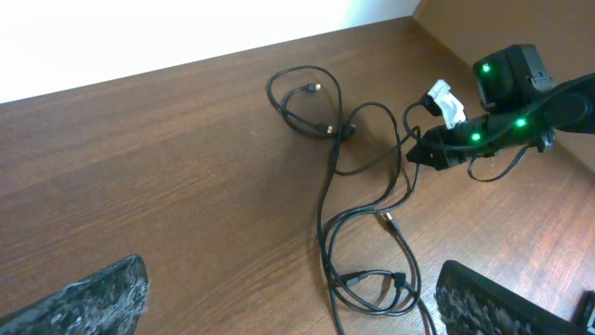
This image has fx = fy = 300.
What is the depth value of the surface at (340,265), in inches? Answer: Depth: 16.9 inches.
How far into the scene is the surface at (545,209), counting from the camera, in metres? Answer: Approximately 0.613 metres.
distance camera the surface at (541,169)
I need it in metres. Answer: Somewhere near 0.685 metres.
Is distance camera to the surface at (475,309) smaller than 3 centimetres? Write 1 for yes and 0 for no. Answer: 0
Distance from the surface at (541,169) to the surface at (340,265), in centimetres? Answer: About 57.6 centimetres apart.
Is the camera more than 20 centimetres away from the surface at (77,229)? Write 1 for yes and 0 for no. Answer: 1
